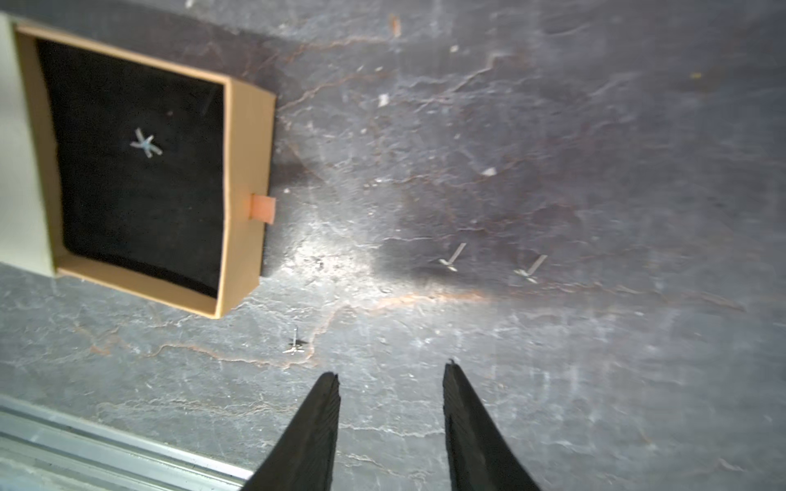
- To move toward the drawer at pixel (249,140), should the gripper go up or down in the image?
[A] down [B] up
- B
- To get the loose earring at pixel (295,343) over to the drawer at pixel (249,140), would it have to move closer to the camera or farther from the camera?
[A] farther [B] closer
- B
- If the goal is to move the gripper away from the loose earring at pixel (295,343), is the correct sideways direction left or right?
[A] right [B] left
- A
- Based on the image, should the gripper go right or left to steer clear of the drawer at pixel (249,140)?
[A] left [B] right
- B
- To head to the drawer at pixel (249,140), should the loose earring at pixel (295,343) move down or up in the image?
[A] up [B] down
- A
